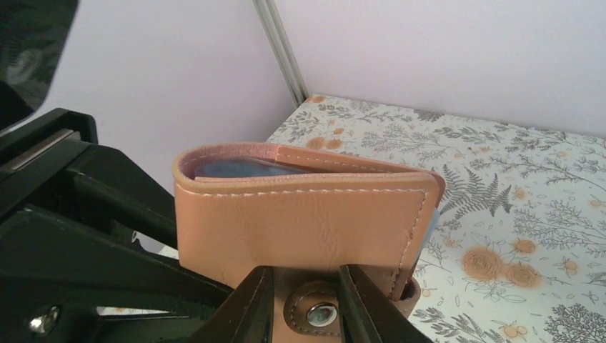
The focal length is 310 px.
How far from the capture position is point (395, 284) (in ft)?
0.310

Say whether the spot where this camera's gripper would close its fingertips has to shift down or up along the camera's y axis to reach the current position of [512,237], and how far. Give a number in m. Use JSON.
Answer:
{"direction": "down", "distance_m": 0.046}

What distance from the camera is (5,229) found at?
7.5 centimetres

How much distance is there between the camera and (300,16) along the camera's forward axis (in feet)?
2.019

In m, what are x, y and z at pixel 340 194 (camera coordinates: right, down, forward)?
(0.009, 0.005, 0.077)

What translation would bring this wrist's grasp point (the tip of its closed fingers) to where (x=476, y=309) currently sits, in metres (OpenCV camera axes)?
(0.193, 0.119, 0.248)

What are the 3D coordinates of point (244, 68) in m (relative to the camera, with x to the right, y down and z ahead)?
(-0.126, -0.222, 0.646)

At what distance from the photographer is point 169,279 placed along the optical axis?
9.0 cm

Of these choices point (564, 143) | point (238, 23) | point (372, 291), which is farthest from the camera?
point (238, 23)

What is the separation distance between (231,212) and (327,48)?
2.040 feet

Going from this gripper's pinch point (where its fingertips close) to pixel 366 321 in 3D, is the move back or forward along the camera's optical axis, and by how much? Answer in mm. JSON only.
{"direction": "back", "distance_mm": 34}

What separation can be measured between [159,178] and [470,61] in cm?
56.8

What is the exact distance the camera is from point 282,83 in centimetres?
73.9

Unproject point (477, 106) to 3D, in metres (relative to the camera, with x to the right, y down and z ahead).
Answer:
(0.299, -0.117, 0.527)

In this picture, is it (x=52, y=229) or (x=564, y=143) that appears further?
(x=564, y=143)

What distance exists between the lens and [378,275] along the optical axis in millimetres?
92

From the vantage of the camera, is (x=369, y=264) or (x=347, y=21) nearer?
(x=369, y=264)

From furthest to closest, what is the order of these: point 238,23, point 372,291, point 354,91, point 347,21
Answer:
point 354,91, point 238,23, point 347,21, point 372,291

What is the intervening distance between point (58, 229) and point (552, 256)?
457 millimetres

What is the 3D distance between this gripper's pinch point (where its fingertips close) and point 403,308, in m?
0.033

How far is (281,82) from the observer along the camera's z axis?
73.6 centimetres

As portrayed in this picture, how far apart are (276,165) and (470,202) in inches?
16.79

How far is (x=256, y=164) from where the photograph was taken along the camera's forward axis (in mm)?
86

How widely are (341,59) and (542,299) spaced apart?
516 mm

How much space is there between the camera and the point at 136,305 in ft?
0.286

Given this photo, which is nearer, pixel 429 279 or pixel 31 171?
pixel 31 171

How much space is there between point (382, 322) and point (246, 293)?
0.107 feet
